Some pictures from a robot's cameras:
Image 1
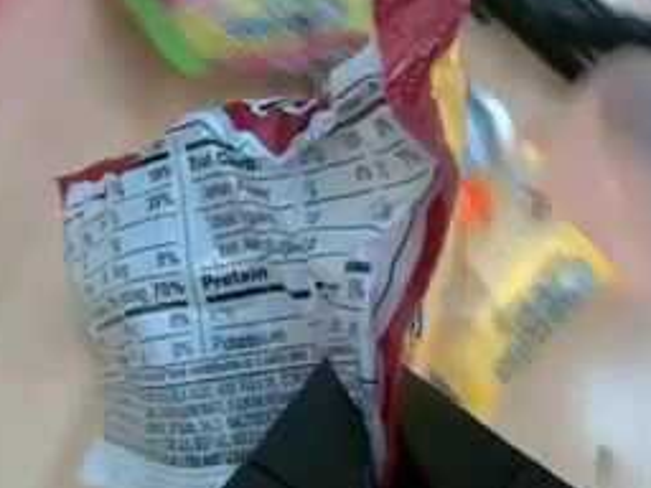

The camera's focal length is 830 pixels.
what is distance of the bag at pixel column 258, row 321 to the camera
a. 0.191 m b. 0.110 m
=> b
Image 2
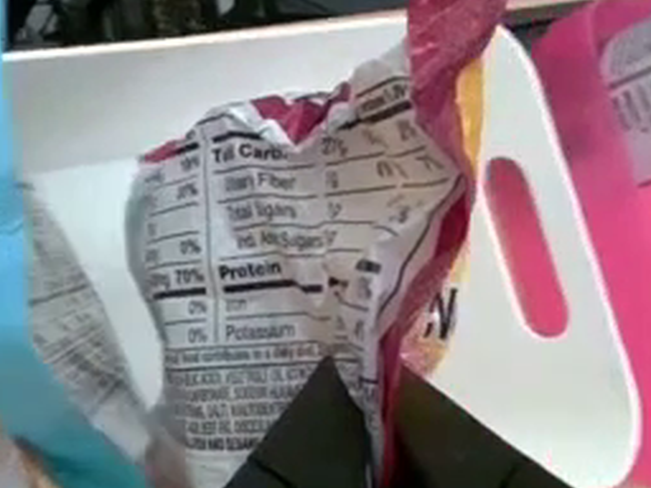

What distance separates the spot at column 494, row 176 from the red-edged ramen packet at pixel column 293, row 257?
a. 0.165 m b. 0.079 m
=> a
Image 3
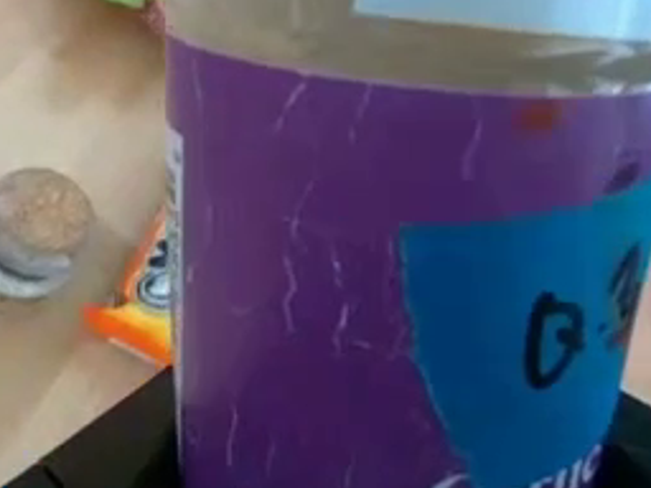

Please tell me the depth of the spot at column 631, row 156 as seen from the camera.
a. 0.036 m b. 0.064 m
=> b
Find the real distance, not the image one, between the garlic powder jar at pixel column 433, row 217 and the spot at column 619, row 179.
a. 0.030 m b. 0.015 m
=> b
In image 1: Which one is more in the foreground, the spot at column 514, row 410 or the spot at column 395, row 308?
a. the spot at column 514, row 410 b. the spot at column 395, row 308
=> b
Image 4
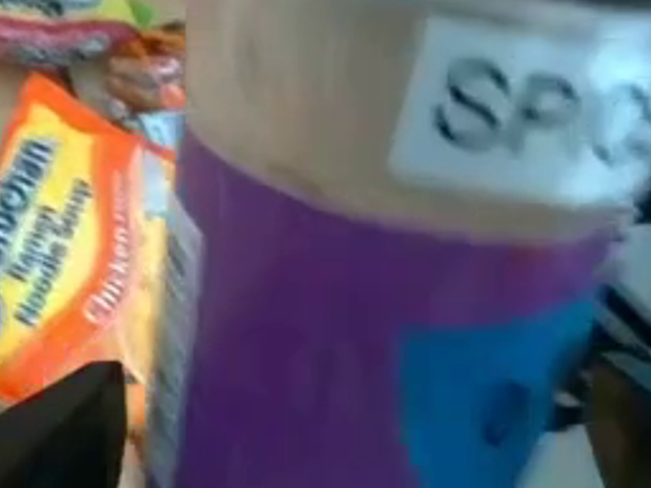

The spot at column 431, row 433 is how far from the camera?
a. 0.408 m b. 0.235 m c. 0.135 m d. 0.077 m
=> d
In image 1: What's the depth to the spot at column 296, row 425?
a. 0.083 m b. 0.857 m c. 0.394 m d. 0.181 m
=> a
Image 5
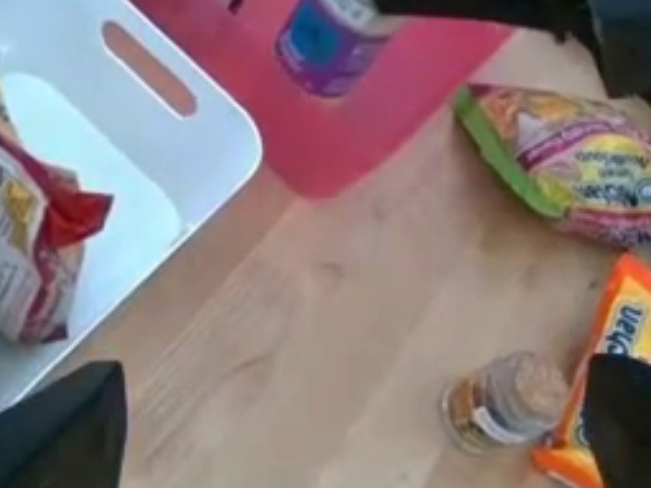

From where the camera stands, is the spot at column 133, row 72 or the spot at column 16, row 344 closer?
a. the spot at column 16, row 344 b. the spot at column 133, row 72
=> a
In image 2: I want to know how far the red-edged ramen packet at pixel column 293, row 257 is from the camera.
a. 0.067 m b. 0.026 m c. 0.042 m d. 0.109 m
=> d
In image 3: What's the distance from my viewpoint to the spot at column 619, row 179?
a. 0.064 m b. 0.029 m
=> a
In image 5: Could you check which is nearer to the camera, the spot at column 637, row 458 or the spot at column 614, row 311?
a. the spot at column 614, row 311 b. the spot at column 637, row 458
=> b
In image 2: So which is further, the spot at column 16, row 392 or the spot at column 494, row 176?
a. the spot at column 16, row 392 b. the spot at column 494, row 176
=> b
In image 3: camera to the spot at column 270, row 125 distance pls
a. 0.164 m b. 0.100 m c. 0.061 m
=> c
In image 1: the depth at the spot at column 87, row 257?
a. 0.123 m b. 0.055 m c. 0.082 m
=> a
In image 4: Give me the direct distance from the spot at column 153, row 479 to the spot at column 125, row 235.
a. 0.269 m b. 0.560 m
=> a
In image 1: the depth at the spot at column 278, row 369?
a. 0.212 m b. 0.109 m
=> b
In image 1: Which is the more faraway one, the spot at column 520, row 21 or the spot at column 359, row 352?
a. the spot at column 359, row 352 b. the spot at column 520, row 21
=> b
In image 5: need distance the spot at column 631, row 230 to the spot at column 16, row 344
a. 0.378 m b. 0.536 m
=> a
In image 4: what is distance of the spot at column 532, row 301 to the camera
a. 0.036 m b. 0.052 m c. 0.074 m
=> c
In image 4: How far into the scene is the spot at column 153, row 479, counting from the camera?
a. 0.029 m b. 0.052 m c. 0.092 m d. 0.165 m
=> c
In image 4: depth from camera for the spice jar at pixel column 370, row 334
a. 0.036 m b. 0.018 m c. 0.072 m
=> c
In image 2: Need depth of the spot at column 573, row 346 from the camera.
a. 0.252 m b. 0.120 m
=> a
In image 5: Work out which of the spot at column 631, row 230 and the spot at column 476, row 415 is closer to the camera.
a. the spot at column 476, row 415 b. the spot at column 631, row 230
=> a
